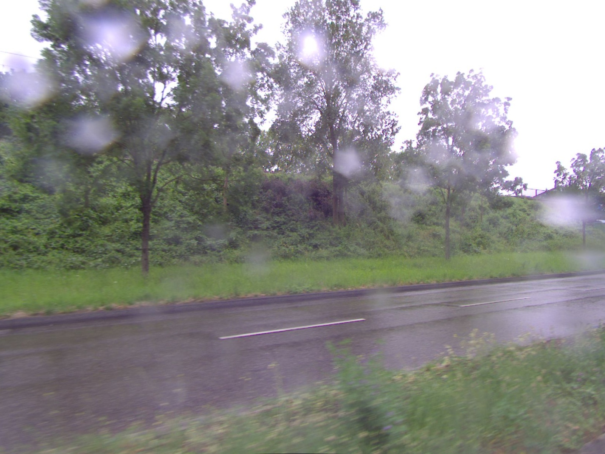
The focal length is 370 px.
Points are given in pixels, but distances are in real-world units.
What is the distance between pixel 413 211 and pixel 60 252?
22.6 meters

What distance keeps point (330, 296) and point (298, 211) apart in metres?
13.3

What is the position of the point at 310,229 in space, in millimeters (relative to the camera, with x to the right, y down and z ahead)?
(449, 108, 20562)

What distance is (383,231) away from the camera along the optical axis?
81.1 feet

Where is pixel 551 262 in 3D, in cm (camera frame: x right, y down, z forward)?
(1230, 167, 1842)

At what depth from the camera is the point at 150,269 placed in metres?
12.6

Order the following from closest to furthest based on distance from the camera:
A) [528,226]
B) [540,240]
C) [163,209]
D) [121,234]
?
[121,234]
[163,209]
[540,240]
[528,226]

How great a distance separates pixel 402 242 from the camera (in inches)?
864

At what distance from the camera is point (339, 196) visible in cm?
2384

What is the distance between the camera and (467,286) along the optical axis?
47.8ft

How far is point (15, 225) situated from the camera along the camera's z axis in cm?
1441

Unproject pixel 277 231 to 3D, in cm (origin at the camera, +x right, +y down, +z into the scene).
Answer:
(-139, 25, 2109)

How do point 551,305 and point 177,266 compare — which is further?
point 177,266

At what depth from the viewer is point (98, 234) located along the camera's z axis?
1606cm

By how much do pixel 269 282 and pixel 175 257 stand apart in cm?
612

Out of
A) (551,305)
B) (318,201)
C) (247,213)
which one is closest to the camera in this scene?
(551,305)

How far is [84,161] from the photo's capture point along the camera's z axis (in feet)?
34.9

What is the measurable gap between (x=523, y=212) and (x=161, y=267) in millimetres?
36442

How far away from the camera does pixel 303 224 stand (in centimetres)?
2206

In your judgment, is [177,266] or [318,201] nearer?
[177,266]

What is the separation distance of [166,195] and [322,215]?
9.04m

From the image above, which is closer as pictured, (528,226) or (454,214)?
(454,214)

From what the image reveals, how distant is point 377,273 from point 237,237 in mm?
8030
